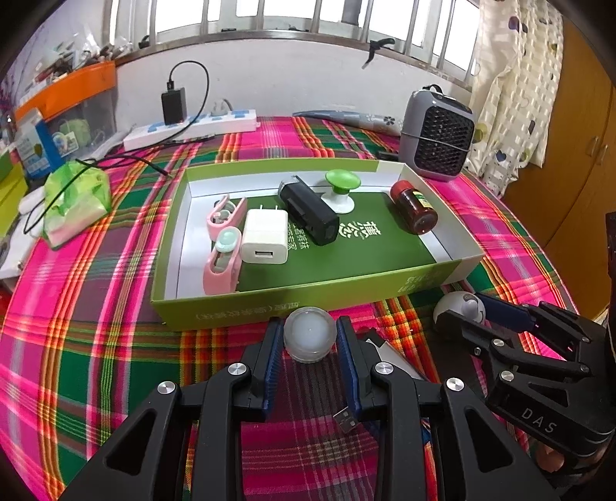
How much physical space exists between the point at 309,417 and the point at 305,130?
428mm

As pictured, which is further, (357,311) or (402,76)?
(402,76)

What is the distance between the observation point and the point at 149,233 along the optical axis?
18.0 cm

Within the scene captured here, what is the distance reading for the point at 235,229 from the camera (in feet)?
0.52

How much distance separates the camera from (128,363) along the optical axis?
0.11m

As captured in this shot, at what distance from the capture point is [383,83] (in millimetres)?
506

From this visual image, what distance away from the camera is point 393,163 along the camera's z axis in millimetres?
240

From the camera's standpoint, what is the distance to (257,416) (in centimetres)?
6.3

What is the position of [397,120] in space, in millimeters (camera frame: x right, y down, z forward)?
(190, -294, 404)

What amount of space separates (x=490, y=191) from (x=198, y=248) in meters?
0.49

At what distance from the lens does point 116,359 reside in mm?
107

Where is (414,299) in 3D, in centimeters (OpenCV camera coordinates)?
(8.1, 2.8, 16.3)

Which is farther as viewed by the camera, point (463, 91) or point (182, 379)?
point (463, 91)

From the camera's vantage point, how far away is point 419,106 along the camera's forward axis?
23.5cm

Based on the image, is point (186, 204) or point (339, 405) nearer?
point (339, 405)

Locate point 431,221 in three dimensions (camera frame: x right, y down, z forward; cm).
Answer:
(11.7, -3.9, 19.9)

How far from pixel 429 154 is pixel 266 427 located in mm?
352

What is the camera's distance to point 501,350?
82 millimetres

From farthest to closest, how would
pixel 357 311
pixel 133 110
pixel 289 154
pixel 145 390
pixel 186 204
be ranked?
pixel 133 110 > pixel 289 154 > pixel 186 204 > pixel 357 311 > pixel 145 390

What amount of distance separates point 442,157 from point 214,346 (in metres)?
0.35

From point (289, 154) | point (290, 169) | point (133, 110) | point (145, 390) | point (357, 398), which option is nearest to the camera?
point (357, 398)

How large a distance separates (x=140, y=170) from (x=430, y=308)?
37.8cm

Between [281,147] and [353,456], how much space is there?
0.35m
